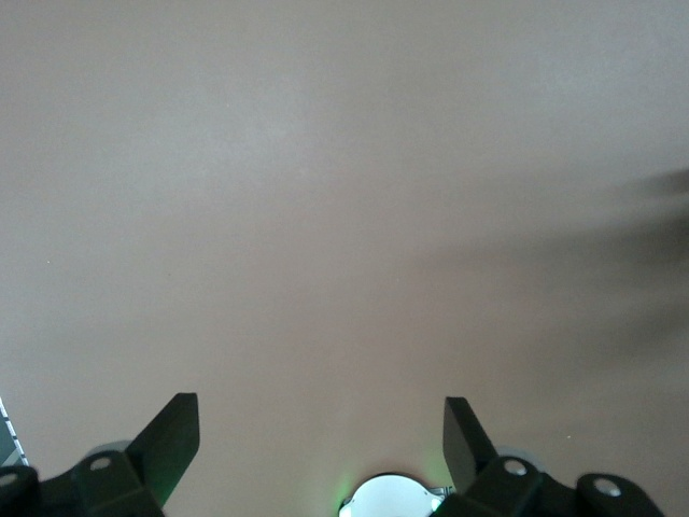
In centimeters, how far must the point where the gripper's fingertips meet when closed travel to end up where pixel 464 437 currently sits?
6.2

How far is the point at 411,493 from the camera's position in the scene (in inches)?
27.16

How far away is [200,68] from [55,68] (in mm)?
210

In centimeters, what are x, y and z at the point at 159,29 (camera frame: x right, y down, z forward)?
(-25.5, -31.7, 56.1)

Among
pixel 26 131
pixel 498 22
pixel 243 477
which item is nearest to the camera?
pixel 498 22

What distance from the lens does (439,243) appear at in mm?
607

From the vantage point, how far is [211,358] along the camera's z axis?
0.676 metres

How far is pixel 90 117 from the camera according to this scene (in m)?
0.595

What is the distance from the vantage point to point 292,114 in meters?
0.577

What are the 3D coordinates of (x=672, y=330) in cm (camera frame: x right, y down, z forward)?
(48.3, 10.0, 61.6)

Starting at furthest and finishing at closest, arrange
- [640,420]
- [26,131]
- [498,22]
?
[640,420] > [26,131] > [498,22]

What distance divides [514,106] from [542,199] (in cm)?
13.4

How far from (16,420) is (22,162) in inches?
17.82

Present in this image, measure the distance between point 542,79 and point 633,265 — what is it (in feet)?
0.970

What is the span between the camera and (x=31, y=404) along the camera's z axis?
719mm

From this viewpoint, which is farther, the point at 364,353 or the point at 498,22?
the point at 364,353

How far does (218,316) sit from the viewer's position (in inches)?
25.86

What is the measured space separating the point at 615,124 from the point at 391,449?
591mm

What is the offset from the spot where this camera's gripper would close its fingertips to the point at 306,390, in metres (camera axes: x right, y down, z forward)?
(-0.057, 0.145, 0.514)

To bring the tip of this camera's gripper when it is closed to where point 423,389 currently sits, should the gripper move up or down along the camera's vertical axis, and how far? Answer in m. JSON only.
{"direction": "down", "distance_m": 0.139}

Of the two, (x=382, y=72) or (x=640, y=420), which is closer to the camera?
(x=382, y=72)

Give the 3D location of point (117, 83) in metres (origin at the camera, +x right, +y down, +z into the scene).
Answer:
(-0.324, -0.253, 0.582)

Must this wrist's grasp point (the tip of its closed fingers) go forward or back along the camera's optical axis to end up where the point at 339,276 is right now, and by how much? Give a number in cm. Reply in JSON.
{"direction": "forward", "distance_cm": 46.4}

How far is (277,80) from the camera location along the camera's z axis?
0.568 m

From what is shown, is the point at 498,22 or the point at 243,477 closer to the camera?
the point at 498,22

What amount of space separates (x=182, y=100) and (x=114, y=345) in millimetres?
406

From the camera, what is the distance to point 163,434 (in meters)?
0.125
